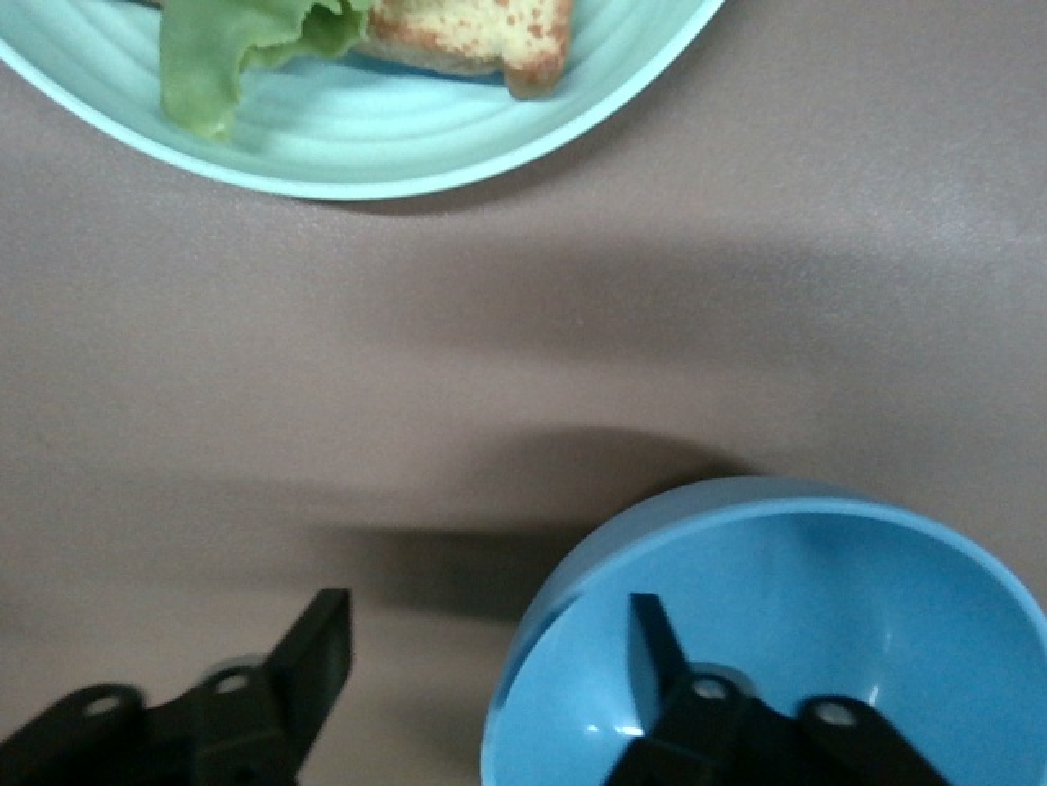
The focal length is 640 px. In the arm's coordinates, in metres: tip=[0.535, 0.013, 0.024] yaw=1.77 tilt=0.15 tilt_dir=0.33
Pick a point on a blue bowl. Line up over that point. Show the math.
Blue bowl: pixel (815, 588)
Going straight down, the gripper lands at: (488, 640)
Offset right in the picture ≈ 0.096 m
Offset up in the picture ≈ -0.003 m
Picture right, in the arm's axes = (cos(yaw), sin(yaw)) = (cos(1.77), sin(1.77)) = (-0.198, 0.980)
Picture up, in the arm's axes = (-sin(yaw), cos(yaw)) = (-0.980, -0.198)
Move = offset right × picture right + offset up × picture up = 0.096 × (-0.198, 0.980) + (-0.003) × (-0.980, -0.198) = (-0.016, 0.095) m
Target = tip + move = (0.535, 0.013) + (-0.016, 0.095) = (0.519, 0.108) m
Distance to move = √((-0.016)² + 0.095²) = 0.096 m
Lined up already (within 0.02 m)? 0.096 ≥ 0.02, so no
